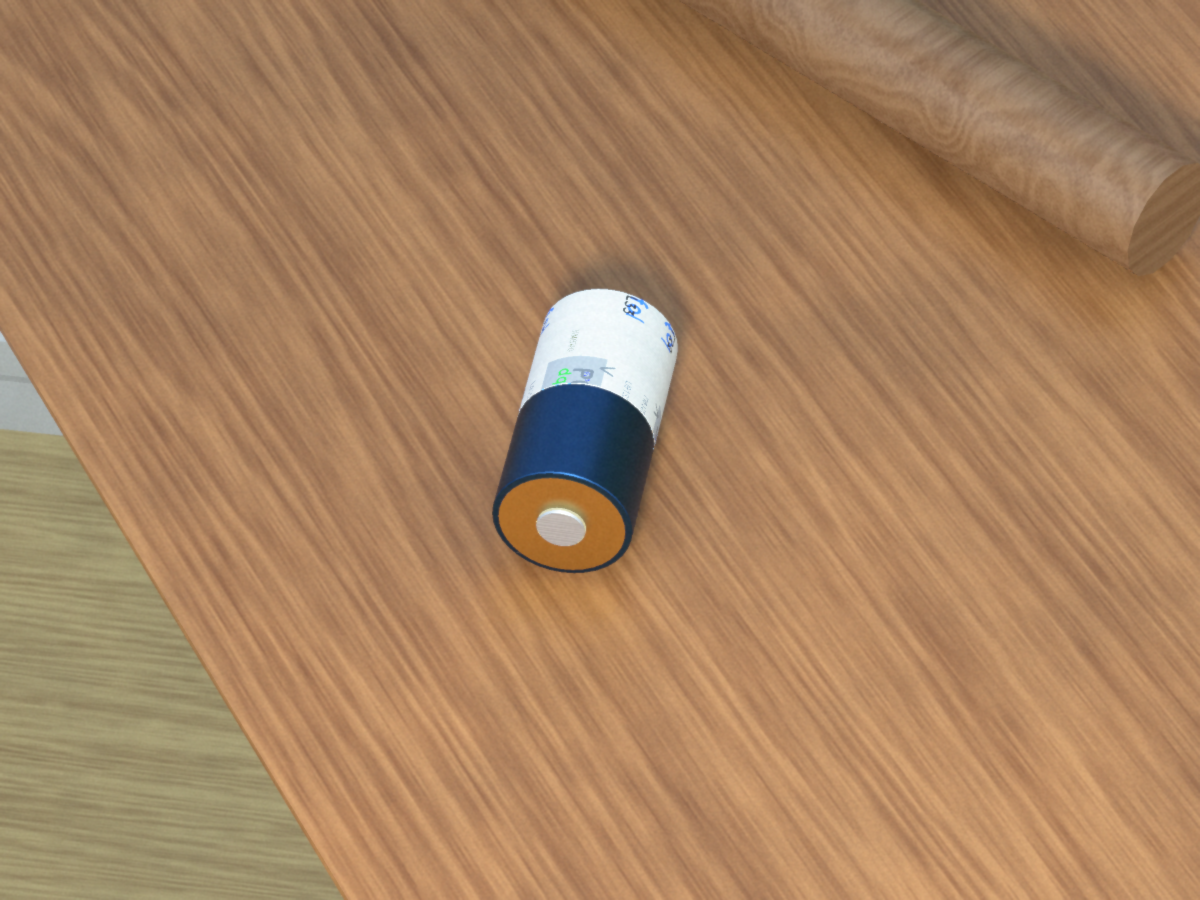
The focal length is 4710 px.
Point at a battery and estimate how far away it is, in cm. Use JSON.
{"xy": [585, 432], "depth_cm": 85.5}
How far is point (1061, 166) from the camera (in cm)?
91.5
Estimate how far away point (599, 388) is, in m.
0.86
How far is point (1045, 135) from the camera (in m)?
0.92
